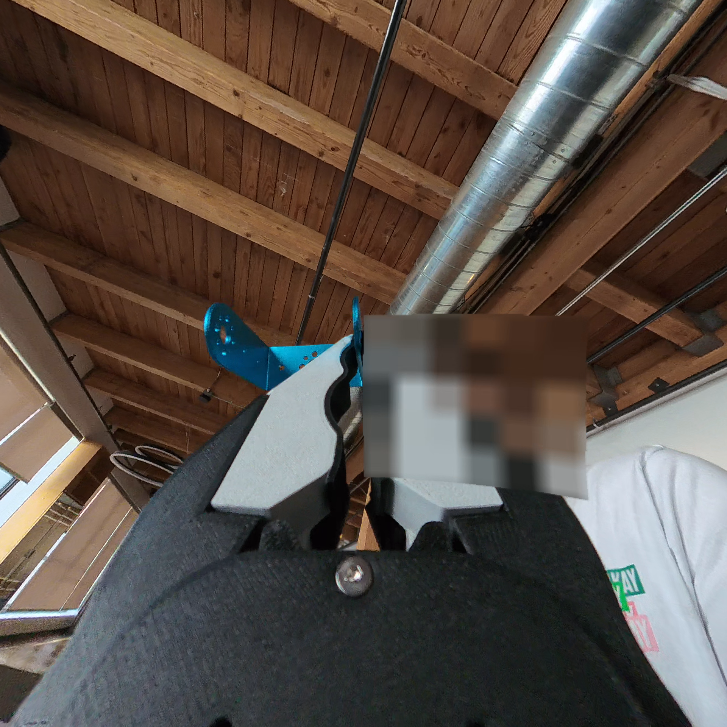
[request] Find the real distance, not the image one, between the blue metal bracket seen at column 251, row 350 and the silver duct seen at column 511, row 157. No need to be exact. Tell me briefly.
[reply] Around 1.5 metres, point to point.
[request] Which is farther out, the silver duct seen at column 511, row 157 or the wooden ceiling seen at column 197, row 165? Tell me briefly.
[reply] That's the wooden ceiling.
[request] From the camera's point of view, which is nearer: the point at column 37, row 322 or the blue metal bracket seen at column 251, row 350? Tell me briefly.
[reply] It looks like the blue metal bracket seen at column 251, row 350 is nearer.
